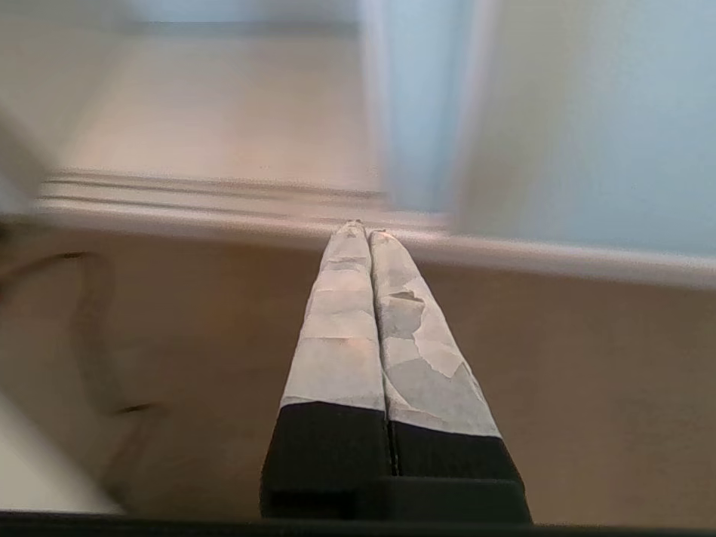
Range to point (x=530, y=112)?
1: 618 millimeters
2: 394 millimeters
1
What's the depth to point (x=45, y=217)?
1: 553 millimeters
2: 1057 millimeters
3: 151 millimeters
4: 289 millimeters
2
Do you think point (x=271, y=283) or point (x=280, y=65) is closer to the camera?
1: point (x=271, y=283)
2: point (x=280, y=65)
1
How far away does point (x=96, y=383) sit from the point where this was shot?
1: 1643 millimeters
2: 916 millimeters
2
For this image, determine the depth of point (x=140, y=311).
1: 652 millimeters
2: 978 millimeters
2
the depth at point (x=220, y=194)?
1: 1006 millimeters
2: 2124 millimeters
1
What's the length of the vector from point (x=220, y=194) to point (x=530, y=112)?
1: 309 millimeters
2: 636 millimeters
2
